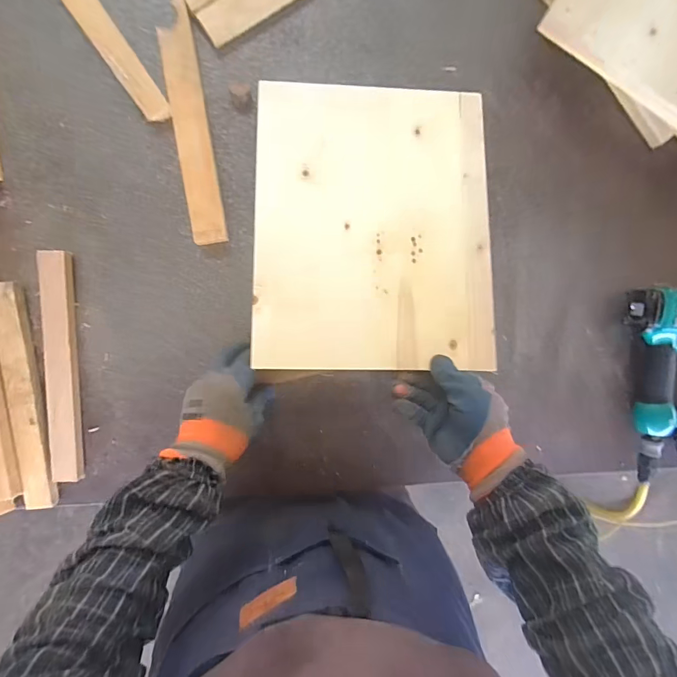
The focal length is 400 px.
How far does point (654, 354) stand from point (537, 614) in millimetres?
379

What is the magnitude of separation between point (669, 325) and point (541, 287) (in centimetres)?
15.7

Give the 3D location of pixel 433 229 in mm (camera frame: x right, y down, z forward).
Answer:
(118, -135, 500)

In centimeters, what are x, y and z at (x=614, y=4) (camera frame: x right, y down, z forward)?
(32.4, -39.1, 47.2)

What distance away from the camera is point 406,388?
1.538 ft

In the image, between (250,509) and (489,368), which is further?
(250,509)

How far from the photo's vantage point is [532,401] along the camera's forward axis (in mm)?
559

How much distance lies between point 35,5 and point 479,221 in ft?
1.98

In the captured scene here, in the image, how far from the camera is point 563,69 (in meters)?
0.54

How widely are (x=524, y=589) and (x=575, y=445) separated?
0.899 ft

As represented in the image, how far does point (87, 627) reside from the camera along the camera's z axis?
1.019ft

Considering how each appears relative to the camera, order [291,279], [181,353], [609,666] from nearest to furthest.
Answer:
[609,666]
[291,279]
[181,353]

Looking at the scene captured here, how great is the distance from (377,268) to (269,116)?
0.23 meters

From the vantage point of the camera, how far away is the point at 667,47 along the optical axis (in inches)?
18.97

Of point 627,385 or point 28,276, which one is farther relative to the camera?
point 627,385

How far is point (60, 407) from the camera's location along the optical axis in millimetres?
498

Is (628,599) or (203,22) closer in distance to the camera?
(628,599)

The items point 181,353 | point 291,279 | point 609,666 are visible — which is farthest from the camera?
point 181,353

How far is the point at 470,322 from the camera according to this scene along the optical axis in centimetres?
48.4

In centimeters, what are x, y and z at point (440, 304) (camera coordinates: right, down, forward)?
(12.2, -4.1, 48.5)

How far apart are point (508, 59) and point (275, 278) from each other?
1.423 feet

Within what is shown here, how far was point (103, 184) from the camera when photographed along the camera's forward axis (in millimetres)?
501

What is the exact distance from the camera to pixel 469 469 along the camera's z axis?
1.382 ft
